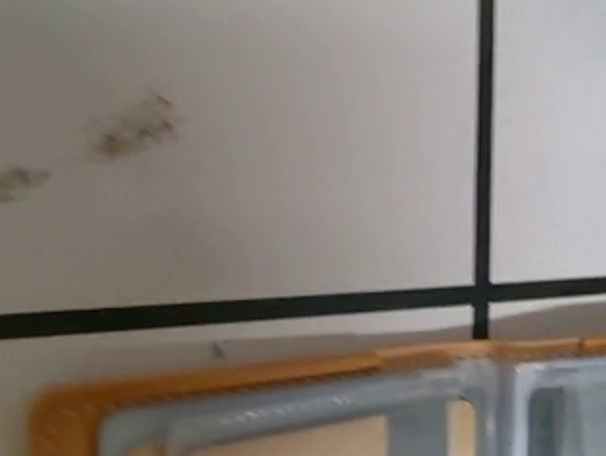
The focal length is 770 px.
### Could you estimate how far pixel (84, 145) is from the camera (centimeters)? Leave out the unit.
12.1

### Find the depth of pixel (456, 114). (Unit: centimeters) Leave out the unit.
14.4

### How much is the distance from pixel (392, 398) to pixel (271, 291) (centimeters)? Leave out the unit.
3.0

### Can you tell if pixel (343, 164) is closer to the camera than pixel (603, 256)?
Yep

